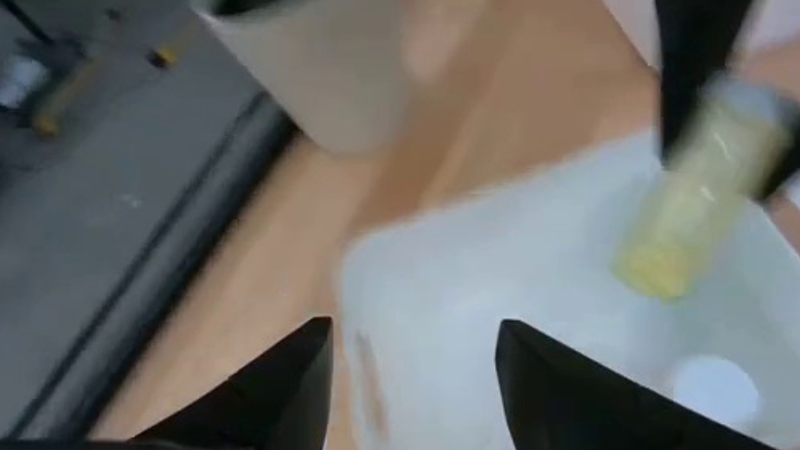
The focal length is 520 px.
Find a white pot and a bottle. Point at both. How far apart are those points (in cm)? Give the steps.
White pot: at (318, 42), depth ≈ 32.4 cm
Bottle: at (738, 136), depth ≈ 14.0 cm
Difference in the image plane ≈ 16.7 cm
Depth difference = 32.4 - 14.0 = 18.4 cm
Distance = √(difference in the image plane² + depth difference²) = √(16.7² + 18.4²) = 24.8 cm
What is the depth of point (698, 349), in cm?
25.3
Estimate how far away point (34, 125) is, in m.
2.668
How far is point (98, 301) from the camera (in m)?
1.815
